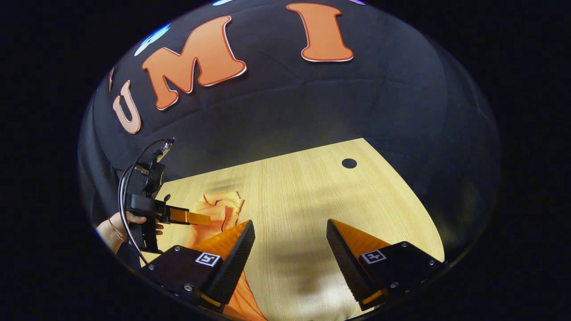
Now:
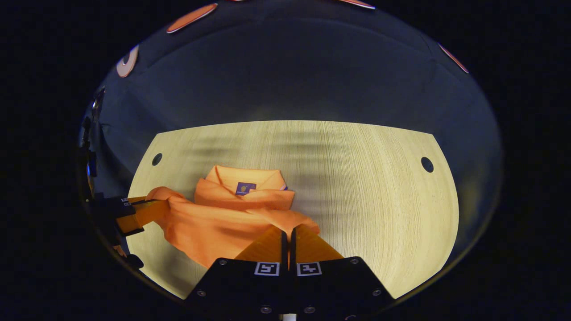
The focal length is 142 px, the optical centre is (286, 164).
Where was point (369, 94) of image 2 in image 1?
[276, 134]
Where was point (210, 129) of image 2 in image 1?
[199, 177]
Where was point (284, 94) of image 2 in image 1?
[232, 149]
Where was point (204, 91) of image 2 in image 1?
[190, 153]
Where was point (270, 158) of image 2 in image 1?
[232, 187]
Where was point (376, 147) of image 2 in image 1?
[299, 165]
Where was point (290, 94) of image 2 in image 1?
[235, 148]
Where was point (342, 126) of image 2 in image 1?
[276, 159]
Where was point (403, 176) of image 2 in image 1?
[322, 177]
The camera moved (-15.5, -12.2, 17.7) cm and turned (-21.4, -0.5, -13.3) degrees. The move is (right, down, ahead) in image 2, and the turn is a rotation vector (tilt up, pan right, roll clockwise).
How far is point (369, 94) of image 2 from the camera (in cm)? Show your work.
In image 1: (276, 134)
Lens distortion: too large to triangulate
Depth by eye: about 22.8 cm
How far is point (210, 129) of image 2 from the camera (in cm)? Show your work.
In image 1: (199, 177)
Lens distortion: too large to triangulate
Depth by eye: about 40.5 cm
